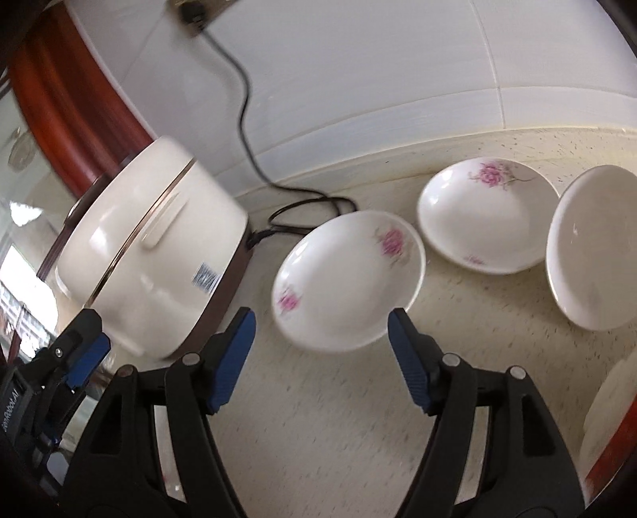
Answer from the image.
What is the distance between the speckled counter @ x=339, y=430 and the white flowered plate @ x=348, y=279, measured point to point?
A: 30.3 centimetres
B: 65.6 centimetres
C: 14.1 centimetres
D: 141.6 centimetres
C
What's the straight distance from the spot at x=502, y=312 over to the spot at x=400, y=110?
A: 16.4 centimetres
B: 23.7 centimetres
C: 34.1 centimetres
B
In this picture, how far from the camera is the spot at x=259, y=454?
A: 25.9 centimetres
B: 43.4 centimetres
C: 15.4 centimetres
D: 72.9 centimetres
C
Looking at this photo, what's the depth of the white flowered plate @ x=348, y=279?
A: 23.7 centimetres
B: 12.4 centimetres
A
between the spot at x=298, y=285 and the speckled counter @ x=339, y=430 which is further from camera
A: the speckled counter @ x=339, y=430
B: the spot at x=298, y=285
B
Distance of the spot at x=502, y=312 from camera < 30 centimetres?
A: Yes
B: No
A
